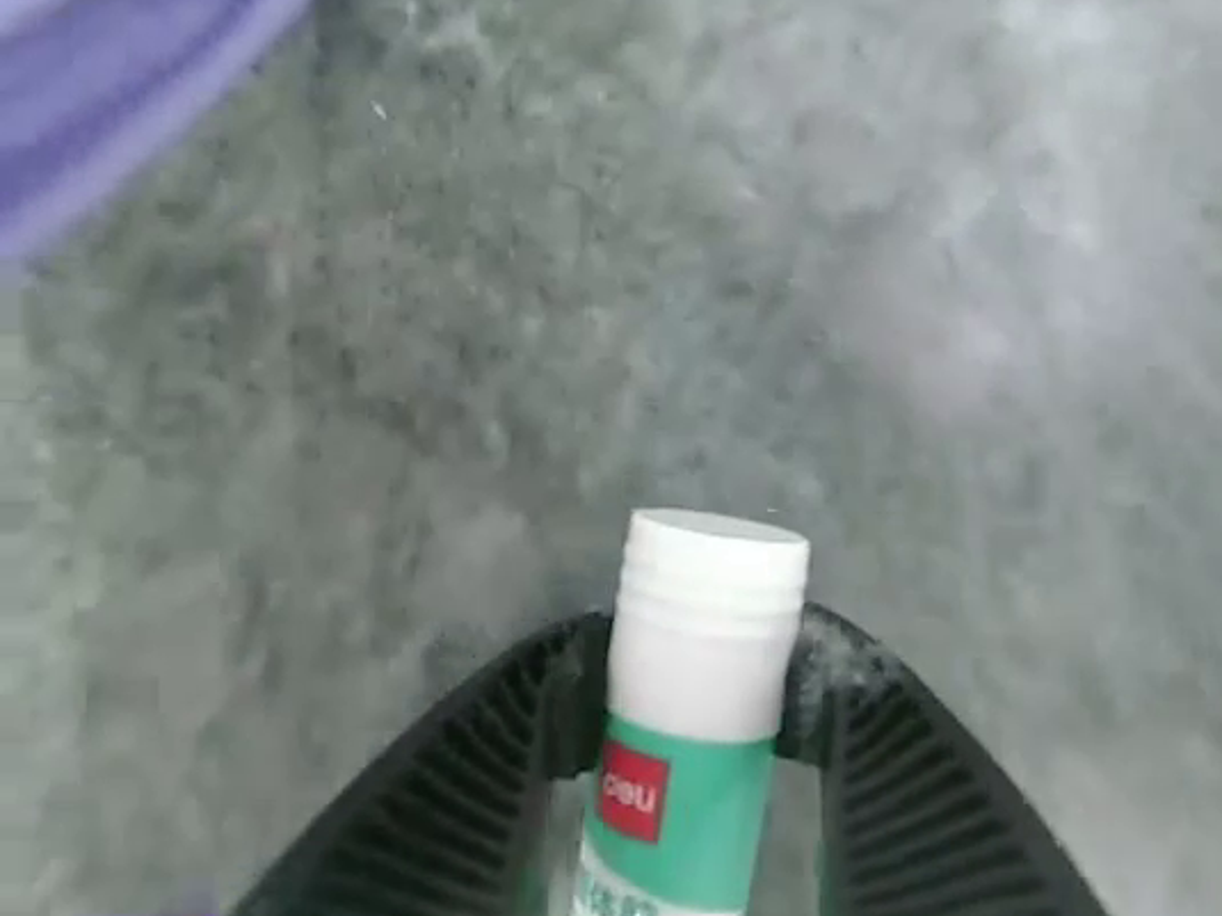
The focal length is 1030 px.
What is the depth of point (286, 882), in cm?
8.2
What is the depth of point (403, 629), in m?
0.141
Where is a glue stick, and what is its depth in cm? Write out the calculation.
Position in the image: (709, 606)
Endpoints: (598, 762), (765, 788)
Apparent size = √((765 − 598)² + (788 − 762)²) = 169 px
True size ≈ 1.9 cm
Depth = focal length × true size / apparent size = 1030 × 1.9 / 169 = 11.6 cm
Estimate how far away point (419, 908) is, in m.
0.083
